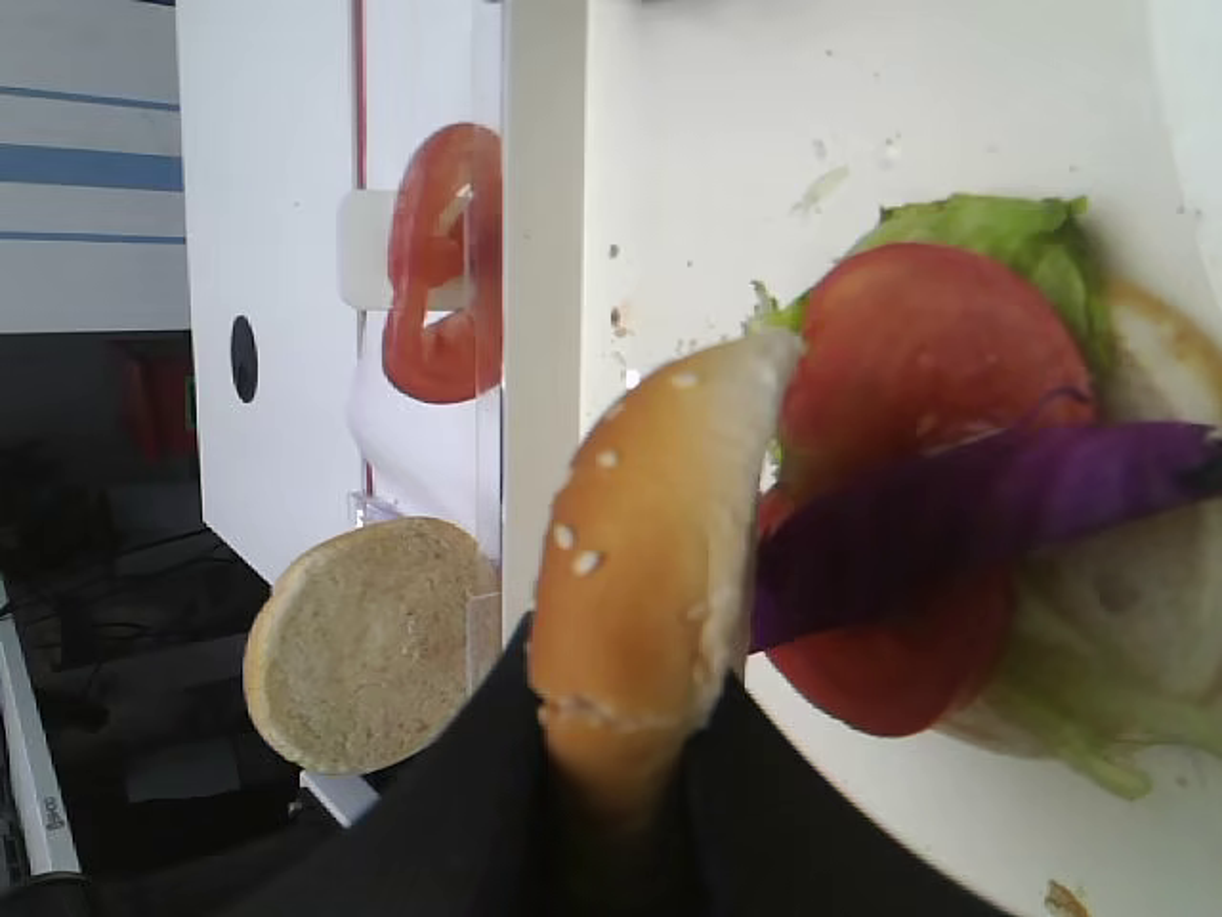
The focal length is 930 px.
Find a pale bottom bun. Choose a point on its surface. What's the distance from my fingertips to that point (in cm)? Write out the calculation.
Where the fingertips would meet: at (614, 687), depth ≈ 11.9 cm
Pale bottom bun: at (354, 669), depth ≈ 31.6 cm
Ahead = object depth − fingertip depth = 31.6 − 11.9 = 19.7 cm
Right of the fingertips ≈ -8.8 cm
Down from the fingertips ≈ 4.8 cm
Straight-line distance = √(ahead² + right² + down²) = √(19.7² + (-8.8)² + 4.8²) = 22.1 cm
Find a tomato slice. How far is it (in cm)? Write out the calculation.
Pixel: (443, 362)
Edge pixels: (440, 402), (452, 125)
Span in pixels = √((452 − 440)² + (402 − 125)²) = 277 px
True span ≈ 9.0 cm
Distance from the camera = focal length × true span / span in pixels = 930 × 9.0 / 277 = 30.2 cm
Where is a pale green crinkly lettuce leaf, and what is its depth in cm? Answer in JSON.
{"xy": [1037, 237], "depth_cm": 15.8}
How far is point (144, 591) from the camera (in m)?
1.776
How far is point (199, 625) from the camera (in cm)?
175.2
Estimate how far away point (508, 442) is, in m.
0.294
